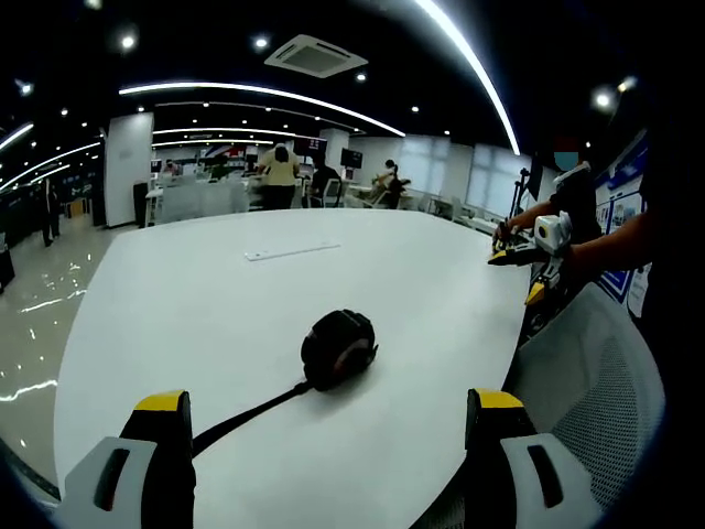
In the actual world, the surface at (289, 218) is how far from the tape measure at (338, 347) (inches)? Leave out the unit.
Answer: 35.0
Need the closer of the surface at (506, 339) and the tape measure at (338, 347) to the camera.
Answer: tape measure at (338, 347)
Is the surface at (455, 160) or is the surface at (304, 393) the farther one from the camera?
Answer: surface at (455, 160)
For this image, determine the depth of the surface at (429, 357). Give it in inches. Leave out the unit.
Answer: 12.5
